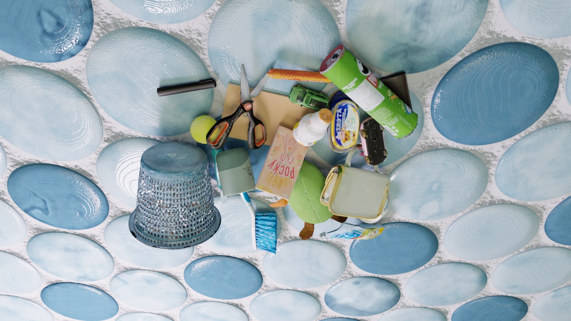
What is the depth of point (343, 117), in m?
0.91
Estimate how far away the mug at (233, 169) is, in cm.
100.6
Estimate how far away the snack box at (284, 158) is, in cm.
96.0
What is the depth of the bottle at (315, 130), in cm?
90.8
